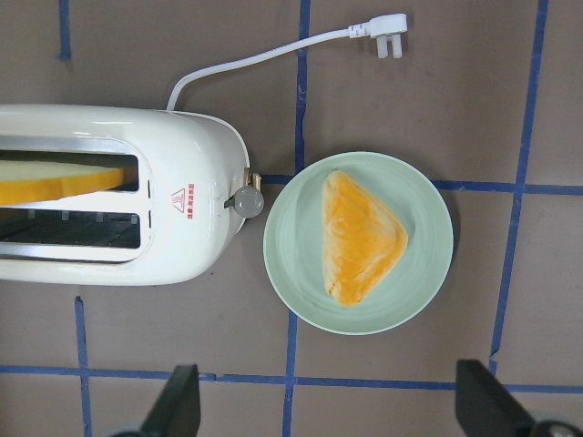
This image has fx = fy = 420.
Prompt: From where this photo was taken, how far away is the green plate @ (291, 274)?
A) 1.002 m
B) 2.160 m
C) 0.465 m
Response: C) 0.465 m

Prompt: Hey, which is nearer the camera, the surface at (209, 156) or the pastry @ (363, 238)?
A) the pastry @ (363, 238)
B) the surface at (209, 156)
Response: B) the surface at (209, 156)

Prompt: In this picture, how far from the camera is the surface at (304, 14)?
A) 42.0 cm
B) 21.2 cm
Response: A) 42.0 cm

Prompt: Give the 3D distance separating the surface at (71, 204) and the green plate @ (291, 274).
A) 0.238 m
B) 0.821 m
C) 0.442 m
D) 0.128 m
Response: A) 0.238 m

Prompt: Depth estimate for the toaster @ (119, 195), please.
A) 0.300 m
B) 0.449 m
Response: A) 0.300 m

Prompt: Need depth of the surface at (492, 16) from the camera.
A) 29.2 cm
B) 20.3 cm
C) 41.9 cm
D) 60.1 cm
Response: C) 41.9 cm

